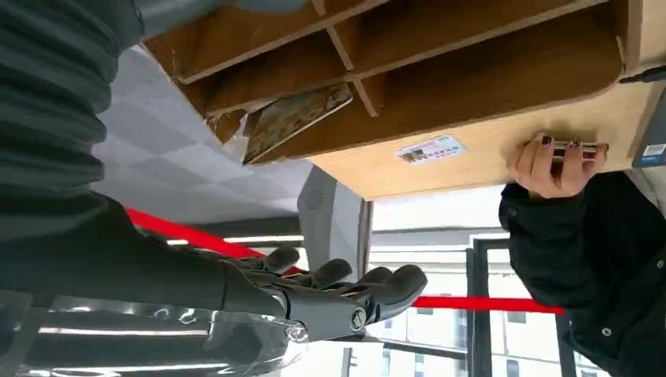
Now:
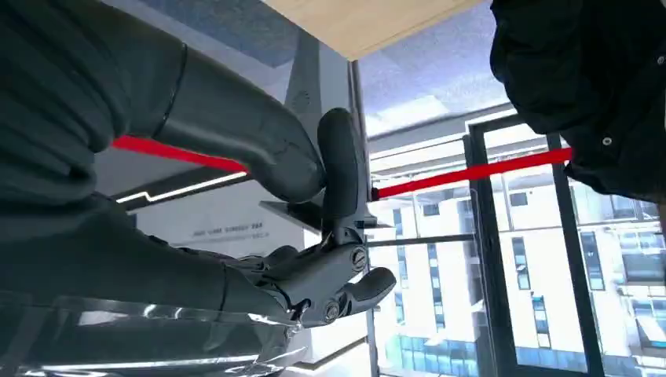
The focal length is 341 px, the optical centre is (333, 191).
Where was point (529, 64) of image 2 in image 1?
[533, 249]
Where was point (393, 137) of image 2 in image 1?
[398, 234]
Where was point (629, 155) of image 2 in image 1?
[629, 351]
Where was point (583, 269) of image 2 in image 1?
out of view
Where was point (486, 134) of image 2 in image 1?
[489, 250]
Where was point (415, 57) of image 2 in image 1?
hidden
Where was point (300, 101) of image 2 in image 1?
[314, 199]
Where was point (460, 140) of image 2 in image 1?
[464, 251]
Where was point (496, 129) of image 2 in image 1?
[499, 248]
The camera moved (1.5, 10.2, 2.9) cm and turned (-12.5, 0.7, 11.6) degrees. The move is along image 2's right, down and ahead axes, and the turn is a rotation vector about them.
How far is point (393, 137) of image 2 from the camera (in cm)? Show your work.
Match in image 1: (398, 234)
Lens distortion: small
Corrected for the turn = (398, 234) rotated by (12.5, -0.7, -11.6) degrees = (394, 146)
Disparity in y = 146 - 137 = 9 px, too small to triangulate
Depth by eye ≈ 367.9 cm
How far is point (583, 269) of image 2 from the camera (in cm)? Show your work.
Match in image 1: out of view, so can't triangulate
Depth by eye ≈ 288.3 cm
